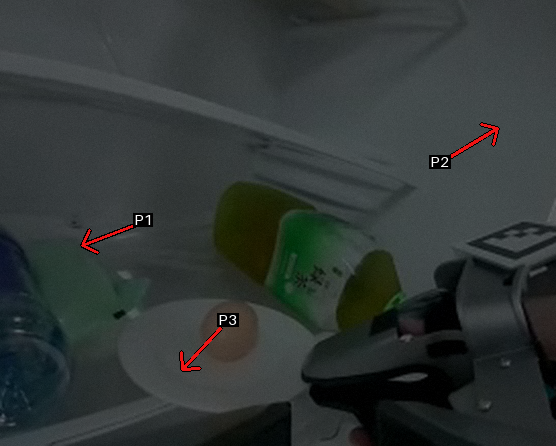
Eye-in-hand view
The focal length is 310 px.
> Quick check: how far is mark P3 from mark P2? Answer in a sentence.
The 3D distance between mark P3 and mark P2 comes to 35.8cm.
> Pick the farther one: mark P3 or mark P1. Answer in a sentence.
Comparing how far mark P3 and mark P1 are from the camera, the farther is mark P1.
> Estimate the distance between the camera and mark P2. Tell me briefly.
The distance between the lens and mark P2 is 26.2cm.
